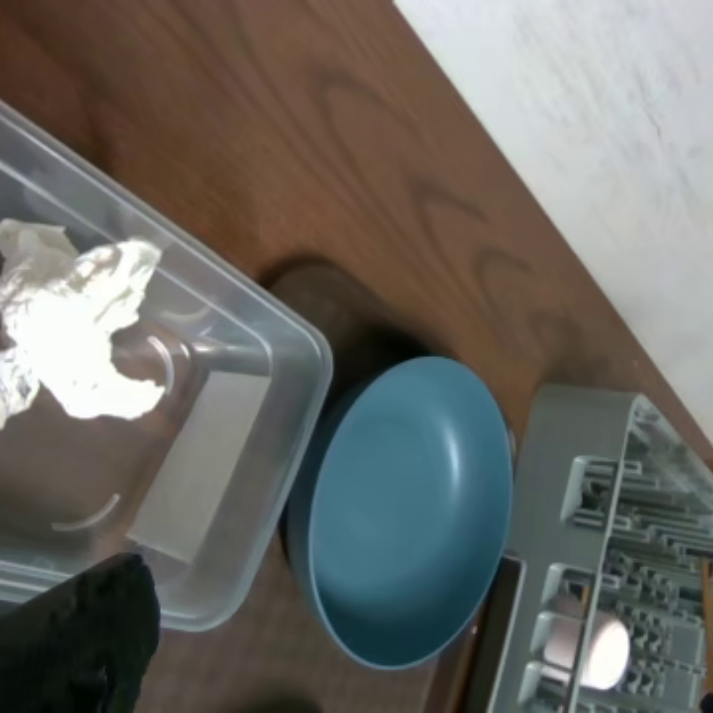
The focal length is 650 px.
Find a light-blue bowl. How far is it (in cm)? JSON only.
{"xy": [399, 511], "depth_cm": 47.3}
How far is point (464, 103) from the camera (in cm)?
53.7
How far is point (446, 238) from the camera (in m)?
0.520
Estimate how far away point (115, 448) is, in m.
0.316
